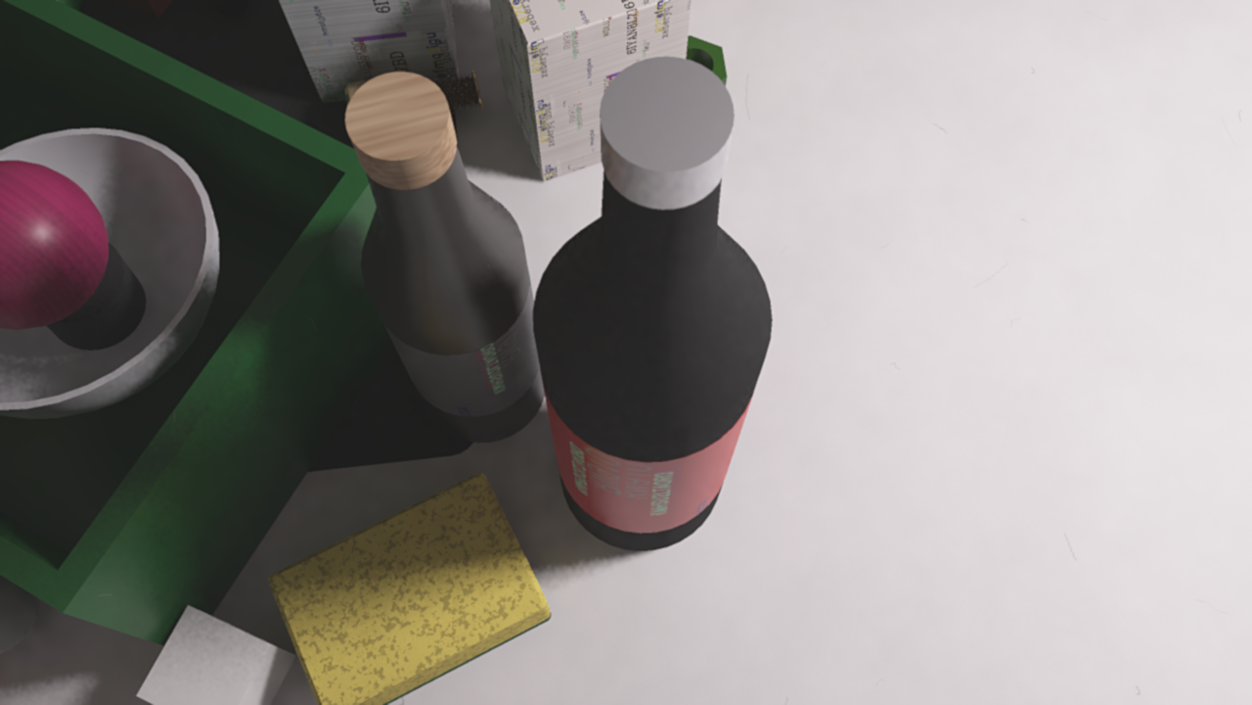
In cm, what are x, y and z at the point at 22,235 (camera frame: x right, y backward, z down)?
(-22.0, -41.6, -4.3)

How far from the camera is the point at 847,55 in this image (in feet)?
2.030

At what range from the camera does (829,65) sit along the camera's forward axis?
61.6 cm

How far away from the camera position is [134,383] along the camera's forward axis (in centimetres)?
44.8

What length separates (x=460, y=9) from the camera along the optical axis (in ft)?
2.060

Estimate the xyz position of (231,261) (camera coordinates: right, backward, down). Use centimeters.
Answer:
(-19.6, -56.5, -4.5)

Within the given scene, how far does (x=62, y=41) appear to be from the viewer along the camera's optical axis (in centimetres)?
48.7

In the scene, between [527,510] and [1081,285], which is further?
[1081,285]

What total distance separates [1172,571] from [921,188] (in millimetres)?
219

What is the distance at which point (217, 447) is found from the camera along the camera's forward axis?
436 millimetres

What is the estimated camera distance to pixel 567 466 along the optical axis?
17.37 inches

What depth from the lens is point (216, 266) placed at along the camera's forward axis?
1.535 ft

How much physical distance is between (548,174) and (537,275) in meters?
0.054

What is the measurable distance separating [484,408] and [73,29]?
0.232 m

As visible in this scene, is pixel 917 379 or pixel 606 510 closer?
pixel 606 510

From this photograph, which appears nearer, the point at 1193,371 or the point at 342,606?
the point at 342,606

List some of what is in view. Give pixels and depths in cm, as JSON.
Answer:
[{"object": "bottle", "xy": [444, 264], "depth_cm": 38.3}]

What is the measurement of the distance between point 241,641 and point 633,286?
0.867ft
